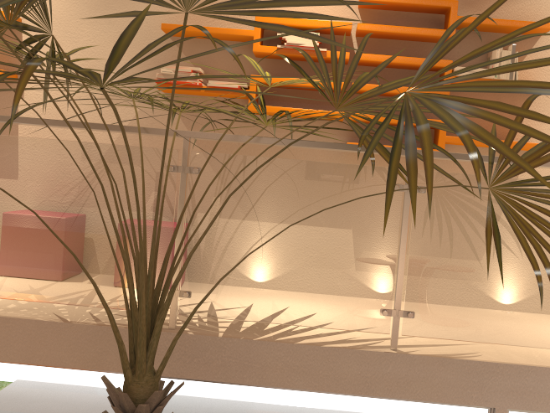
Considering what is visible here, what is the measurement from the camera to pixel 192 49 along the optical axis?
4716 millimetres

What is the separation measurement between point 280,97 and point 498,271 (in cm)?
198

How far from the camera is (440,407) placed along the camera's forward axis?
329cm

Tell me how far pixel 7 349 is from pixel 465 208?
214 centimetres

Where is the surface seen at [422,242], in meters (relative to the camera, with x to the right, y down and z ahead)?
(0.65, 0.16, 3.26)

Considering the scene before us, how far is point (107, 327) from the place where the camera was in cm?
333

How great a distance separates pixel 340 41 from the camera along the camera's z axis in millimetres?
4661

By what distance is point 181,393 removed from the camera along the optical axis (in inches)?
132

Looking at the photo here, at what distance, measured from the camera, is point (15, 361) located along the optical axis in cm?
336

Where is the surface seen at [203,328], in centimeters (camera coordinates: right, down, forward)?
(-33, 56, 344)

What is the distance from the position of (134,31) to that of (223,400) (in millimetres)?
2406

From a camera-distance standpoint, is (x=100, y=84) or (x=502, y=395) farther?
(x=502, y=395)

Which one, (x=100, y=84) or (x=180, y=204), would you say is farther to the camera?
(x=180, y=204)

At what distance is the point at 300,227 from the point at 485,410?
115cm

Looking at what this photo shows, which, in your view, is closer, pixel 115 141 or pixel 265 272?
pixel 265 272

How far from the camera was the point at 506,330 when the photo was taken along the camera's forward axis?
325 cm

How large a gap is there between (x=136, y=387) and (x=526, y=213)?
1.50 meters

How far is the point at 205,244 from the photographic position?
3.32 metres

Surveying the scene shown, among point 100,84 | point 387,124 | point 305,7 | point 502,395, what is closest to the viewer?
point 100,84

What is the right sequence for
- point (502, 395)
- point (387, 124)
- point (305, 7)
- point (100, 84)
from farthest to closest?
point (305, 7), point (502, 395), point (387, 124), point (100, 84)

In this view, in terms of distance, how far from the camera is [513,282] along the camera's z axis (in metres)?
3.25

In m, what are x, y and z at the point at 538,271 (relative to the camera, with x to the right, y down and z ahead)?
(0.83, 0.20, 2.32)

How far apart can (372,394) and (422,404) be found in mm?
236
